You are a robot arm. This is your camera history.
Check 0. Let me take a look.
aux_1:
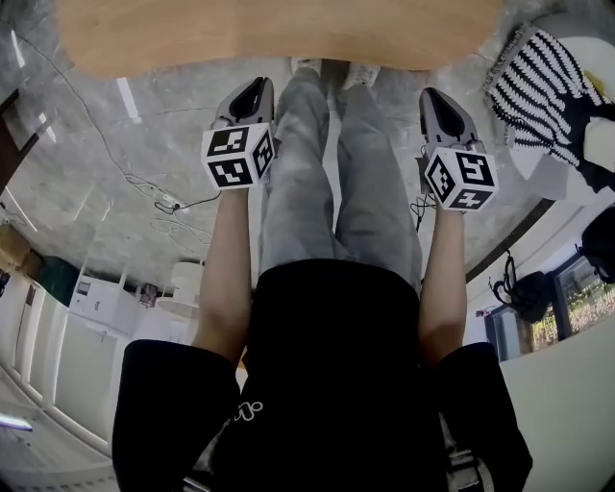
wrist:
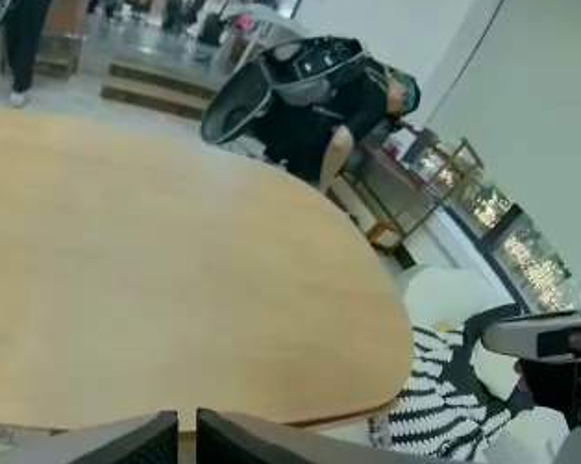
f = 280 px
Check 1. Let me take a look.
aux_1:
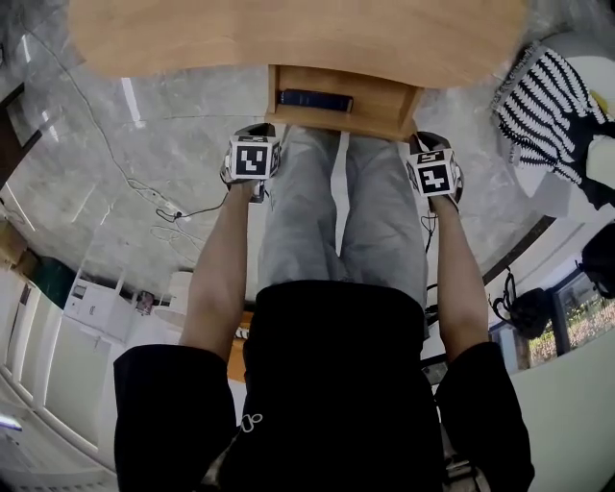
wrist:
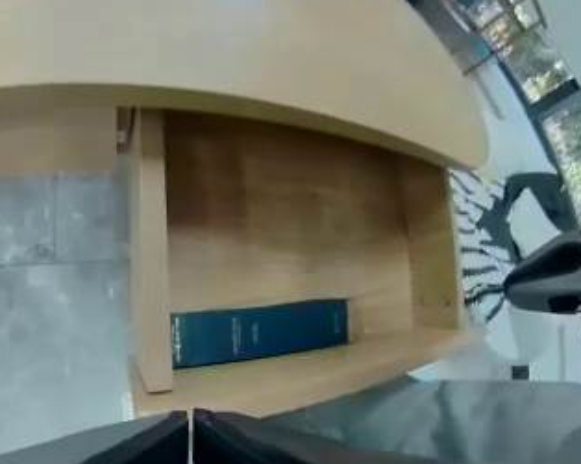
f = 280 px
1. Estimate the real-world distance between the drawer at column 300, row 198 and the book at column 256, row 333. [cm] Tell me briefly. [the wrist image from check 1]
Just about 13.6 cm.
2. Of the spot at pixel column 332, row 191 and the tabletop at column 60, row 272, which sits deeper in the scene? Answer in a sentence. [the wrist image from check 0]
The spot at pixel column 332, row 191, it's more distant.
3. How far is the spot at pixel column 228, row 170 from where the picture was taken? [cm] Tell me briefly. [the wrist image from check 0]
Close to 48.7 cm.
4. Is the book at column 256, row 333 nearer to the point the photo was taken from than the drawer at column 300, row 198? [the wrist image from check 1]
Yep.
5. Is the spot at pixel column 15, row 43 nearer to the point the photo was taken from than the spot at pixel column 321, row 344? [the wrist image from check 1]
Yep.
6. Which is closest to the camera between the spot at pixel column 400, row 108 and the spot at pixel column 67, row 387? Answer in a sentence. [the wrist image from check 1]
The nearer one is the spot at pixel column 400, row 108.
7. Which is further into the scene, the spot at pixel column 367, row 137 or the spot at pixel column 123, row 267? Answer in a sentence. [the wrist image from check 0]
I'd go with the spot at pixel column 367, row 137.
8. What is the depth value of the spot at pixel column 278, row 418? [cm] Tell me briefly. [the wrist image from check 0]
Roughly 20.2 cm from the viewpoint.
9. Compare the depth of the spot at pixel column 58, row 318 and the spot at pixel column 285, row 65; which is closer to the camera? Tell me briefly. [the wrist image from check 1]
Going with the spot at pixel column 285, row 65.
